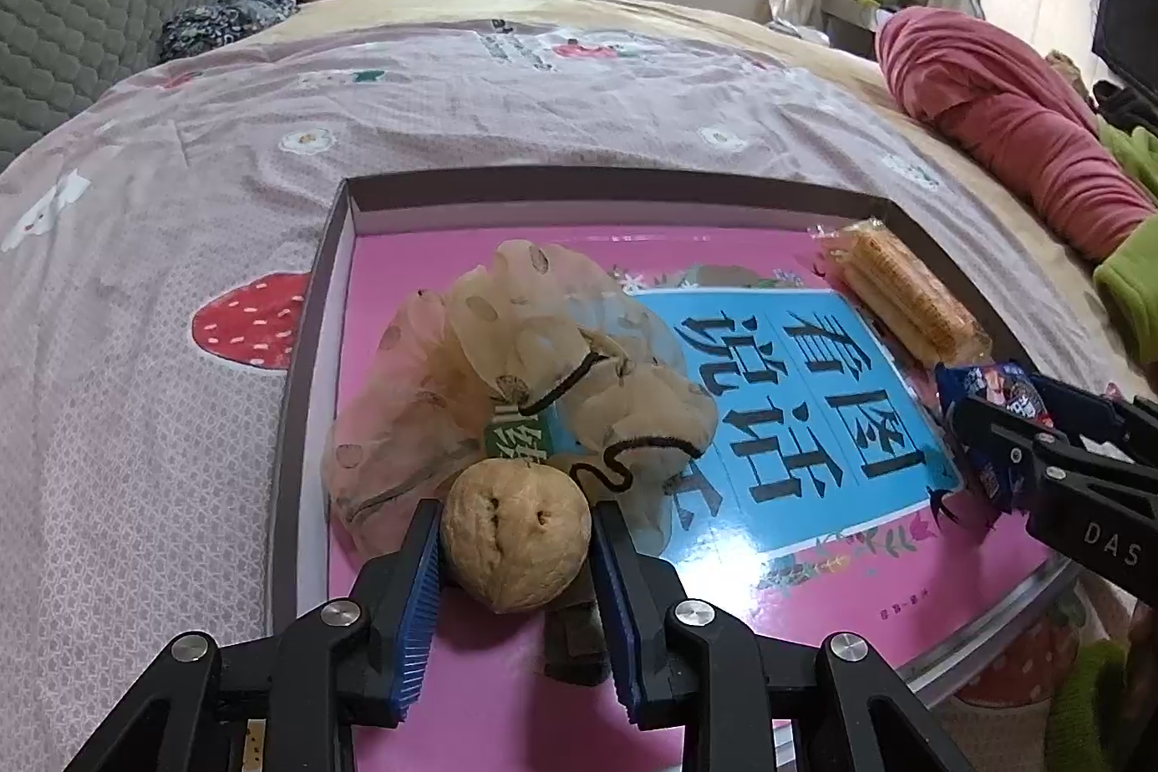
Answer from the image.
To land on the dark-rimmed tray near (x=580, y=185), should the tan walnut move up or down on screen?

up

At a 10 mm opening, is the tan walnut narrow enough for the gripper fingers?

no

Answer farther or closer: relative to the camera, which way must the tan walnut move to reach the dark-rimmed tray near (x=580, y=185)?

farther

